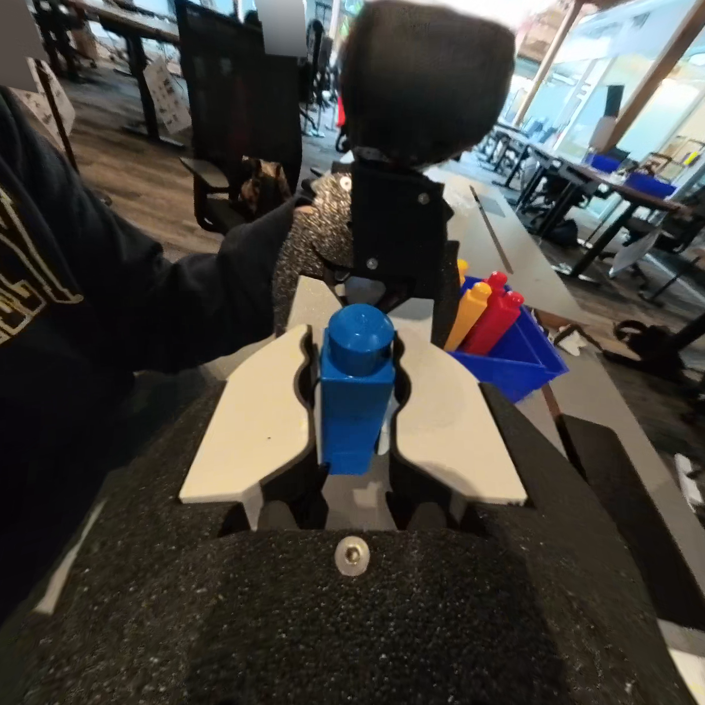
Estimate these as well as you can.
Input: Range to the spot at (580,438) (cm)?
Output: The camera is 45.7 cm from the spot at (580,438).
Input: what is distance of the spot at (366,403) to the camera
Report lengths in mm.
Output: It's roughly 129 mm from the lens.
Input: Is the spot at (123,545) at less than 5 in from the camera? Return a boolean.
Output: true
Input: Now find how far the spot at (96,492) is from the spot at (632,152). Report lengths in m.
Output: Looks like 7.243 m.
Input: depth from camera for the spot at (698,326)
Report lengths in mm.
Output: It's roughly 1728 mm from the lens.
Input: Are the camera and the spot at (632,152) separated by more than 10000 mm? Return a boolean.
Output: false
